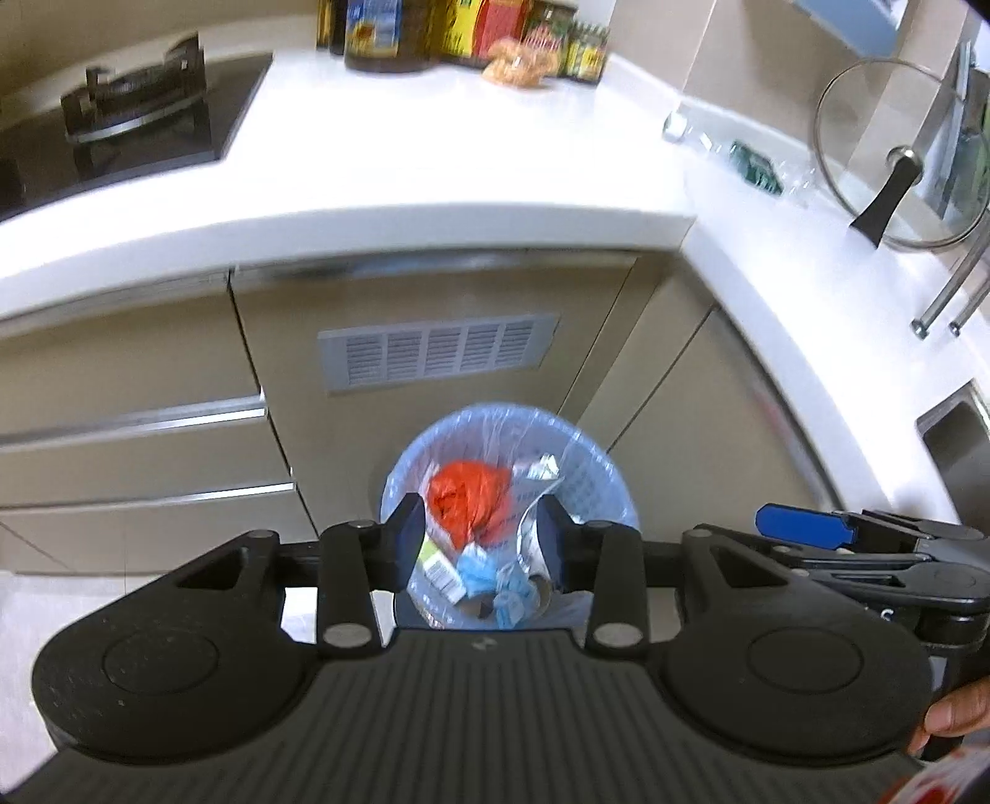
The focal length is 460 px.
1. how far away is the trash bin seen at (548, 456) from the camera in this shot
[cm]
46.9 cm
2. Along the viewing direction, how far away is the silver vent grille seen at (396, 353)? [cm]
42.2 cm
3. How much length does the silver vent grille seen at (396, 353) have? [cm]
23.0 cm
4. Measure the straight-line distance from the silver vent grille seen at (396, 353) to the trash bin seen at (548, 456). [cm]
18.6 cm
